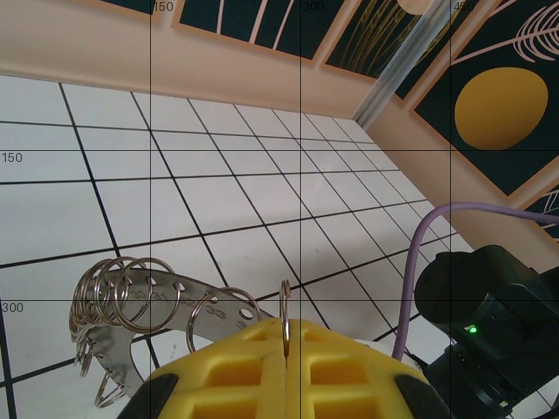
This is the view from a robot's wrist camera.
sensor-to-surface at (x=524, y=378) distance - 9.8 inches
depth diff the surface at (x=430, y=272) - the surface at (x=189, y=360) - 7.8 inches
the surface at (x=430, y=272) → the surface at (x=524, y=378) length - 3.8 inches
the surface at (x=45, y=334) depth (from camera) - 10.8 inches
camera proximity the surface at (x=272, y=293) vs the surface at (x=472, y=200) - the surface at (x=272, y=293)
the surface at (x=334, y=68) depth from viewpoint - 31.6 inches
